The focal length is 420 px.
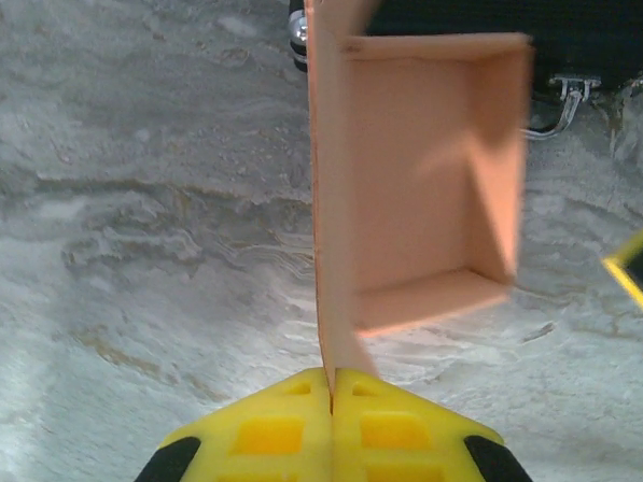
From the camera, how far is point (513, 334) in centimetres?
29.4

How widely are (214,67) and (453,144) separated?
0.631 feet

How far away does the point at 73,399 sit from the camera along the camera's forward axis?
299mm

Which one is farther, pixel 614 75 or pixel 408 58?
pixel 614 75

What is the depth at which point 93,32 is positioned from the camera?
33.5 cm

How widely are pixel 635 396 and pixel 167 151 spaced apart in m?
0.376

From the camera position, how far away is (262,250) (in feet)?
1.010

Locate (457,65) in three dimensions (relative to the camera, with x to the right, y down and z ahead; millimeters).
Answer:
(86, -111, 263)

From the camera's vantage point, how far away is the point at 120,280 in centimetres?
30.9

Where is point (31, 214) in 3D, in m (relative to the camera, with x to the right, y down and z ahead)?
(-0.219, -0.020, 0.317)

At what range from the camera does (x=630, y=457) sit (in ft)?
0.920

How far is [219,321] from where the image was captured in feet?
0.992

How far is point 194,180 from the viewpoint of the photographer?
1.038 feet

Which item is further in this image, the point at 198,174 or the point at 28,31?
the point at 28,31

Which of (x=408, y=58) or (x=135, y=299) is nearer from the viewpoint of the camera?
(x=408, y=58)

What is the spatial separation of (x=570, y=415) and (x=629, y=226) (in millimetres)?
141

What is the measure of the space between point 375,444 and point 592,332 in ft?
0.941
